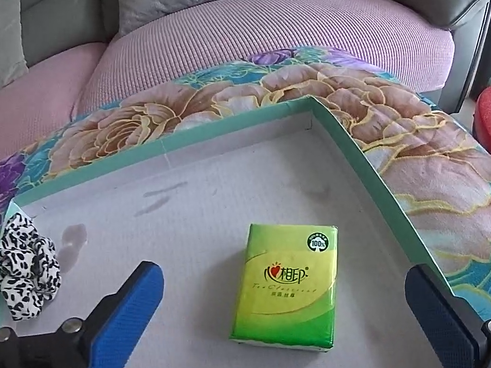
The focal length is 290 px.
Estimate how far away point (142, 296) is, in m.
0.087
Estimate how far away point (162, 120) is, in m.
0.280
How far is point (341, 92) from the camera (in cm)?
27.5
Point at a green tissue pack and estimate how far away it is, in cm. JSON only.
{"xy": [285, 303], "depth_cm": 12.5}
